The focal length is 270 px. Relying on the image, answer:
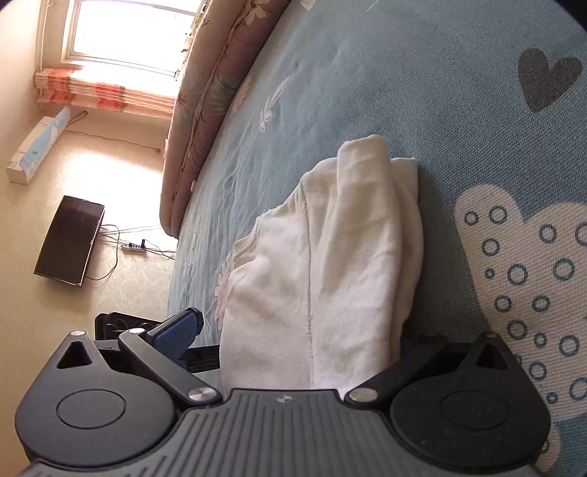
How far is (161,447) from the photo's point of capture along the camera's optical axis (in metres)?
0.038

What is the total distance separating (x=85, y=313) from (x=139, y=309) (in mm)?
439

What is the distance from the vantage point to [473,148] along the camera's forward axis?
10.2 cm

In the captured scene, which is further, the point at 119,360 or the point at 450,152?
the point at 450,152

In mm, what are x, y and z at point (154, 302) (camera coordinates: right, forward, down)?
(-990, 1897, 387)

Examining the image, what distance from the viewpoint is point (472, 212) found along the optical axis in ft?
0.334

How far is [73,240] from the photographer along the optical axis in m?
1.622

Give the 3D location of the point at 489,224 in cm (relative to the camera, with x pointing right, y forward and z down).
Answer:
(8.9, 9.3, -1.2)

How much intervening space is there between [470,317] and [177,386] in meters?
0.114

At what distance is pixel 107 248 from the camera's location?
1856 mm

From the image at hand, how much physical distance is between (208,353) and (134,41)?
9.671ft

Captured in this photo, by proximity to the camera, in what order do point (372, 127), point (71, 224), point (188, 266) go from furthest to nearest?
point (71, 224)
point (188, 266)
point (372, 127)

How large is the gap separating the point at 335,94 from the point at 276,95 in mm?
202

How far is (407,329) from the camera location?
0.126 metres

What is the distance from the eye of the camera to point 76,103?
1.969 meters

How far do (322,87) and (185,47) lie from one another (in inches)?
101.41

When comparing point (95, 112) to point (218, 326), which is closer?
point (218, 326)

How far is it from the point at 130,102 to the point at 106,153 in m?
0.570

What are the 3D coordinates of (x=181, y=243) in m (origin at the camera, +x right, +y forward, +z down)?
(-0.473, 1.202, -0.037)

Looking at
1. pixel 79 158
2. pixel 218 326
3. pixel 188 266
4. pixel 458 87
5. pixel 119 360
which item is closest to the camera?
pixel 119 360

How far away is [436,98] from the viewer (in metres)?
0.123

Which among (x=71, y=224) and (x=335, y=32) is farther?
(x=71, y=224)

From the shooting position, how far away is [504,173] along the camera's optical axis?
0.086m
